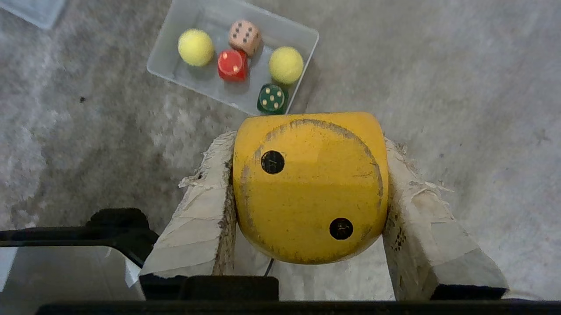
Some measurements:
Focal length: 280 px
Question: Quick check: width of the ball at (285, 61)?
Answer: About 2.4 inches

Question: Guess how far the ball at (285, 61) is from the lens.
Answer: About 19.8 inches

